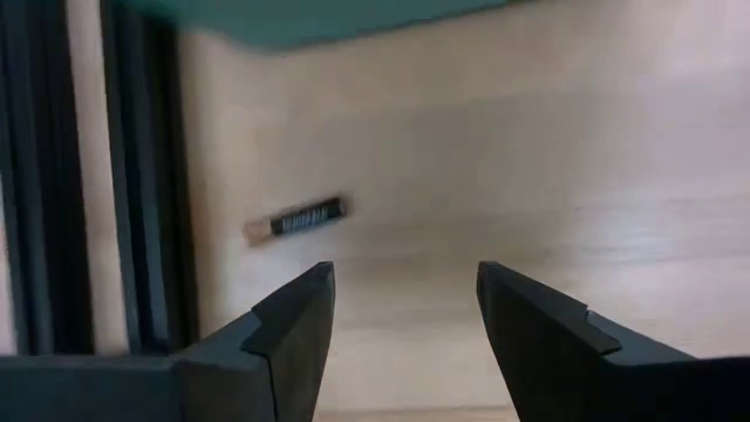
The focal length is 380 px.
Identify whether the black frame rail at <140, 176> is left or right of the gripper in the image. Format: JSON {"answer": "left"}
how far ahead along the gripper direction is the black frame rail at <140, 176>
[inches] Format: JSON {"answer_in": 2.3}
